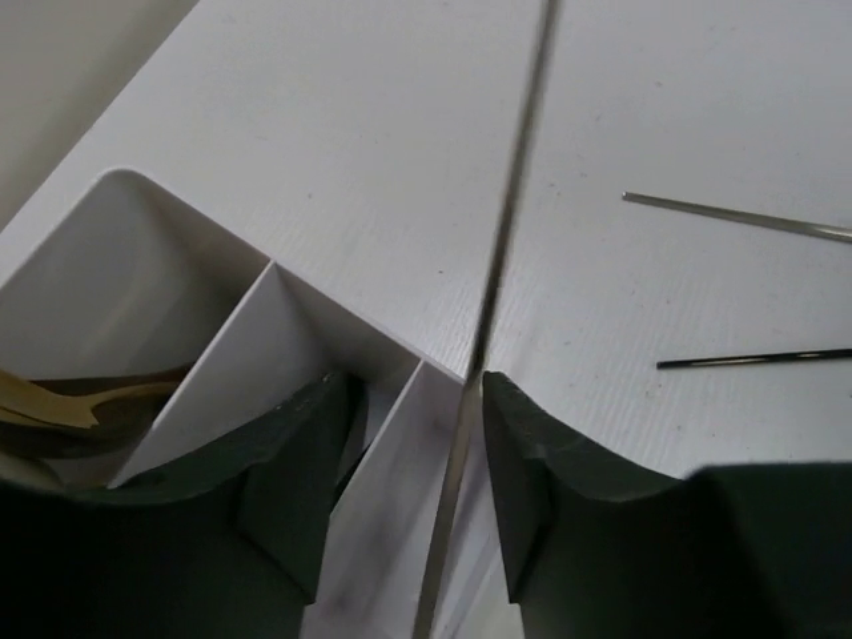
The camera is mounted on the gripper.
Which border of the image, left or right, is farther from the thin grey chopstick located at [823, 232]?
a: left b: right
a
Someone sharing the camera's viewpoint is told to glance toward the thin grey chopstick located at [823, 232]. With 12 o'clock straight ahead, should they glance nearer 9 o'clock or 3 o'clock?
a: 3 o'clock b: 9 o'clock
a
